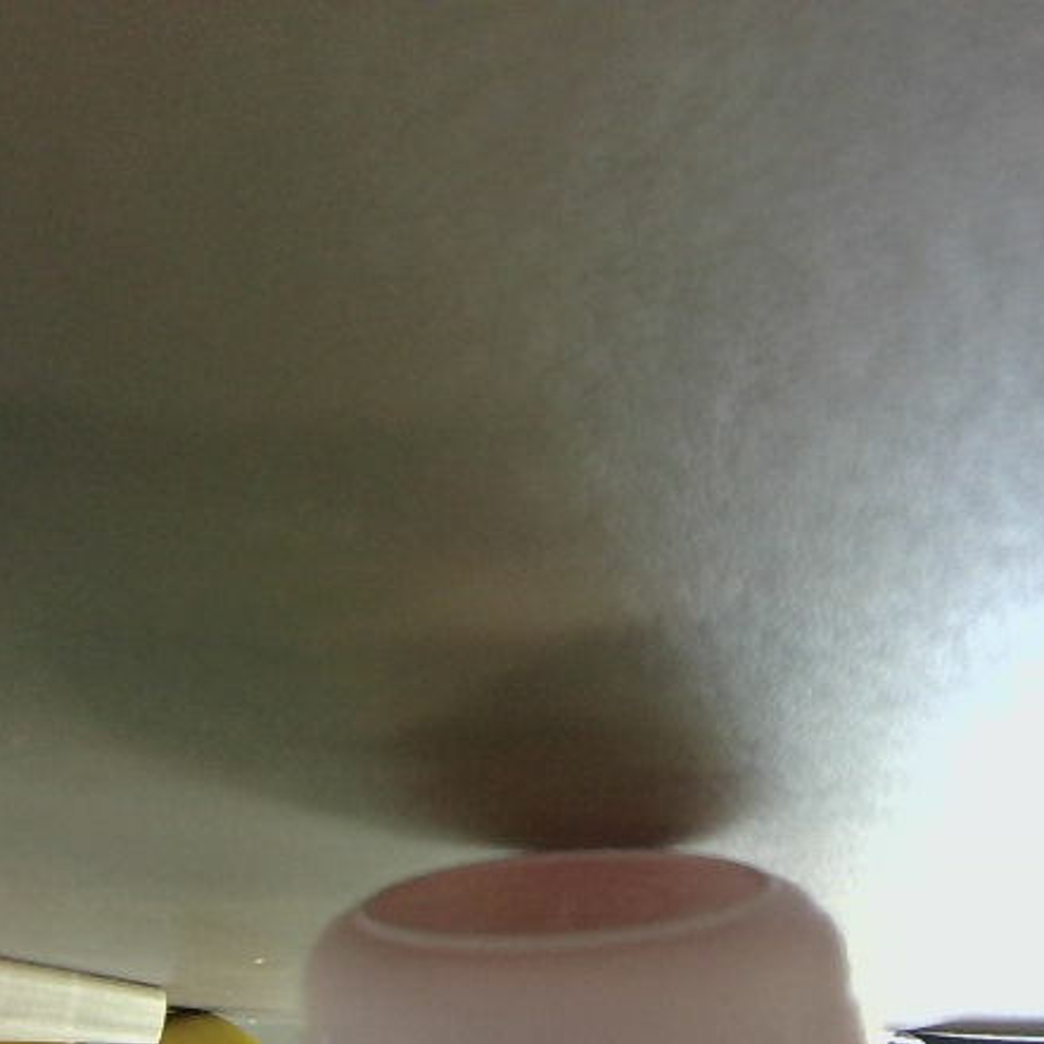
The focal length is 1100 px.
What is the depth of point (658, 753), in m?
0.103
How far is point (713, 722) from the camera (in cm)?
9.4
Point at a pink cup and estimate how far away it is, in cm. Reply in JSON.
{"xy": [613, 995], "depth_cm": 9.4}
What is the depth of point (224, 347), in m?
0.049
